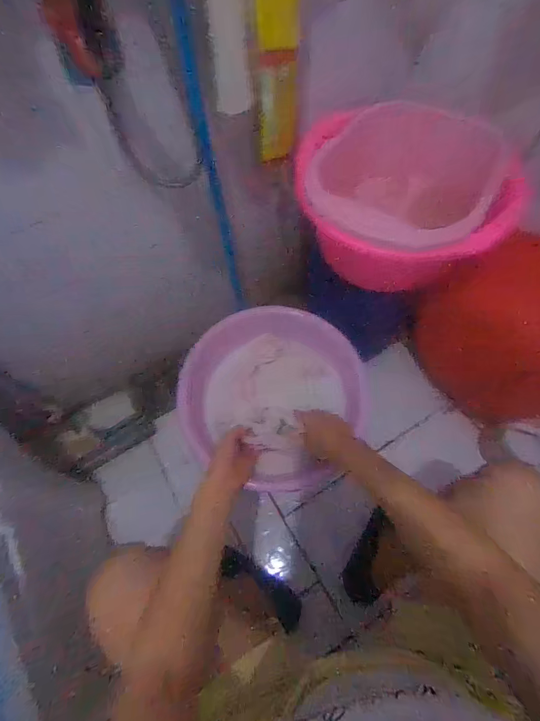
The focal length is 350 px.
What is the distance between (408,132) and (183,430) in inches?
29.08

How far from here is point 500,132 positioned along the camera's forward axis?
63.9 centimetres

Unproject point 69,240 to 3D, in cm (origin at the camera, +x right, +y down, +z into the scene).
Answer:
(-34.3, -20.5, 60.1)

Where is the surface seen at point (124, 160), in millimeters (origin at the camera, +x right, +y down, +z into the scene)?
(-239, -328, 579)

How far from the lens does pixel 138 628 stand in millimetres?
454

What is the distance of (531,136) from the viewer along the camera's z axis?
60.5 centimetres

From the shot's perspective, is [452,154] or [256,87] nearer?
[256,87]

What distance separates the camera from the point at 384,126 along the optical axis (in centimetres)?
71.3

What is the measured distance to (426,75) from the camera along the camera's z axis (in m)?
0.638

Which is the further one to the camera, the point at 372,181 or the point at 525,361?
the point at 372,181

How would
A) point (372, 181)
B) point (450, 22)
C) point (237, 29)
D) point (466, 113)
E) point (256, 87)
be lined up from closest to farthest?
point (237, 29)
point (256, 87)
point (450, 22)
point (466, 113)
point (372, 181)

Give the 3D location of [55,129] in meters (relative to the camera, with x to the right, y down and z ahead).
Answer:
(-0.310, -0.333, 0.508)

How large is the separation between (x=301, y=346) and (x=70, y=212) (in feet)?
1.563

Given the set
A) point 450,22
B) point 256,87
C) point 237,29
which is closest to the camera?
point 237,29

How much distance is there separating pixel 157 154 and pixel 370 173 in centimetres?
45.7

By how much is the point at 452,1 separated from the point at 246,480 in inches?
33.46

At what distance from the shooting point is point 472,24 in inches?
22.54

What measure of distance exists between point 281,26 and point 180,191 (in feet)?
0.921

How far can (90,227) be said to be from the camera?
61.3 centimetres

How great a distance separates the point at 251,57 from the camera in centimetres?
49.1

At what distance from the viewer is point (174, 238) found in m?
0.679

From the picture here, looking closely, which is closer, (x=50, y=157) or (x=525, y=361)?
(x=50, y=157)

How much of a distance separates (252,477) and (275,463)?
46 mm
